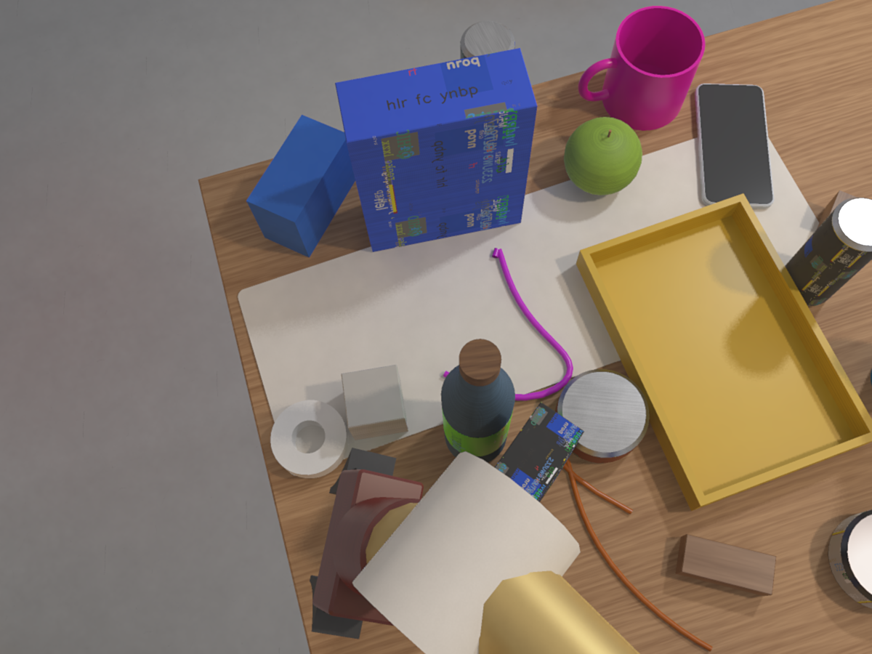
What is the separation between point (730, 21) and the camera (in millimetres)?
2003

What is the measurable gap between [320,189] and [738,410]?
0.46 meters

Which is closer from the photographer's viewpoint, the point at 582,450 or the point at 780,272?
the point at 582,450

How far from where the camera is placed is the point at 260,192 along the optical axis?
0.80 meters

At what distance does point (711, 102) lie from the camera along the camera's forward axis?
2.956 ft

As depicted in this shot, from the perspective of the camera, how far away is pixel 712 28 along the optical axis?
1997 millimetres

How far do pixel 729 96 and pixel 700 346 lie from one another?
29.8 centimetres

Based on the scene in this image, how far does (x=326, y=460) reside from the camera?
0.76m

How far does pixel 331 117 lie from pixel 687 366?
1.35m

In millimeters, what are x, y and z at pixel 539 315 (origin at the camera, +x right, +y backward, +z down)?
(105, -828, -11)

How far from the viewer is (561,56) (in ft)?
6.50

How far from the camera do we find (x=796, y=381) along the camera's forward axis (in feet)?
2.60

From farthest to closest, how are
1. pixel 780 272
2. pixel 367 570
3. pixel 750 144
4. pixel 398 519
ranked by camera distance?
1. pixel 750 144
2. pixel 780 272
3. pixel 398 519
4. pixel 367 570

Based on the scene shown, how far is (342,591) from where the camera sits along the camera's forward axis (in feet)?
1.61

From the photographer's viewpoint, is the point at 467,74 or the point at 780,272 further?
the point at 780,272

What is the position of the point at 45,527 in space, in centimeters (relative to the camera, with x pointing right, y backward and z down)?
(-77.7, -162.4, 40.0)

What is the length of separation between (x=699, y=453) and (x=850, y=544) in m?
0.14
